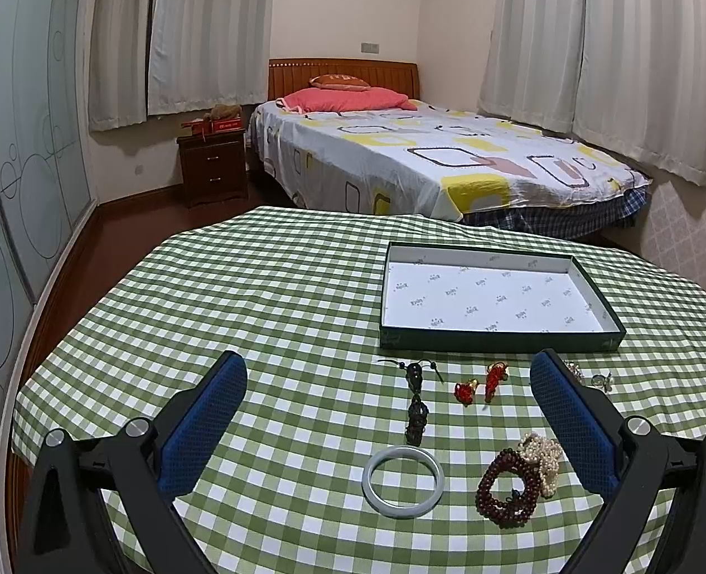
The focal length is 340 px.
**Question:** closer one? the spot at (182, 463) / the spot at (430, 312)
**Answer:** The spot at (182, 463).

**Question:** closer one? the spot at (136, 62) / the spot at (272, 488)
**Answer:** The spot at (272, 488).

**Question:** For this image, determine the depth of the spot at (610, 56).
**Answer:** Roughly 109.7 cm.

